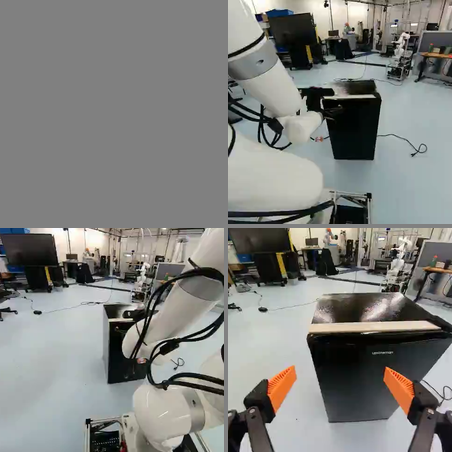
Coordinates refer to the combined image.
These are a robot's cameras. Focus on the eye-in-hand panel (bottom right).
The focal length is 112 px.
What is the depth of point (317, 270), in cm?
518.2
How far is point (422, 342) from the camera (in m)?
0.354
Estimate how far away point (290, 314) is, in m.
2.177
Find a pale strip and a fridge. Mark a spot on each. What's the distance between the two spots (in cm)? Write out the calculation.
Pale strip: at (374, 326), depth ≈ 37.6 cm
Fridge: at (358, 372), depth ≈ 43.8 cm
Gap in the image plane ≈ 17.8 cm
Depth gap = 43.8 − 37.6 = 6.2 cm
Distance = √(gap in the image plane² + depth gap²) = √(17.8² + 6.2²) = 18.8 cm
